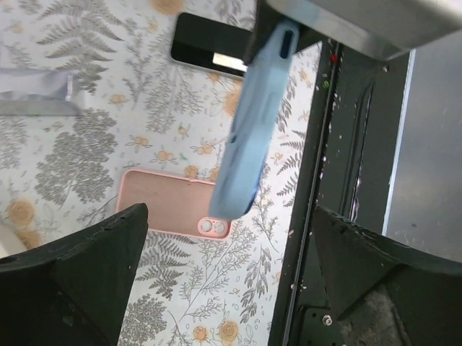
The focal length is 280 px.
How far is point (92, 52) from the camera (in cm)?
35.9
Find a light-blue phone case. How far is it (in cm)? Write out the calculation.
Pixel: (267, 76)
Edges: (227, 218), (282, 22)
Size in pixels = √((282 - 227)² + (218 - 22)²) = 204 px
Actual size ≈ 11.0 cm
Depth = focal length · actual size / size in pixels = 280 · 11.0 / 204 = 15.1 cm
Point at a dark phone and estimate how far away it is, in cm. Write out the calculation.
Pixel: (206, 43)
Edges: (205, 68), (218, 22)
Size in pixels = √((218 - 205)² + (68 - 22)²) = 48 px
Actual size ≈ 6.9 cm
Depth = focal length · actual size / size in pixels = 280 · 6.9 / 48 = 40.2 cm
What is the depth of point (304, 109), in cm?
41.8
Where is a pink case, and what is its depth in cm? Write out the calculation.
Pixel: (177, 201)
Edges: (171, 233), (180, 176)
Size in pixels = √((180 - 171)² + (233 - 176)²) = 58 px
Actual size ≈ 7.5 cm
Depth = focal length · actual size / size in pixels = 280 · 7.5 / 58 = 36.2 cm
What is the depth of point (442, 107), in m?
0.467
